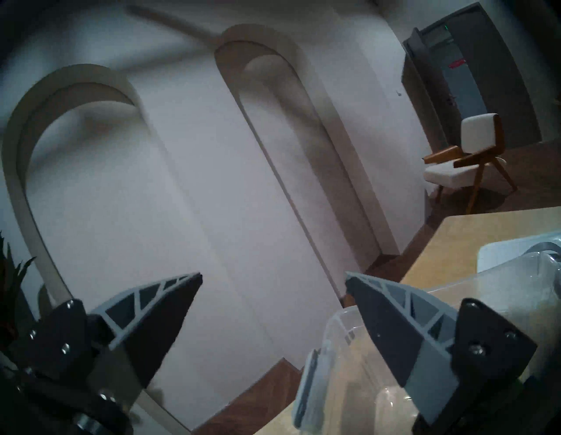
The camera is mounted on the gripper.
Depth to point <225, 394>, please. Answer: 1.20 metres
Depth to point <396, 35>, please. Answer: 2.93 metres
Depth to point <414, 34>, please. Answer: 2.35 metres
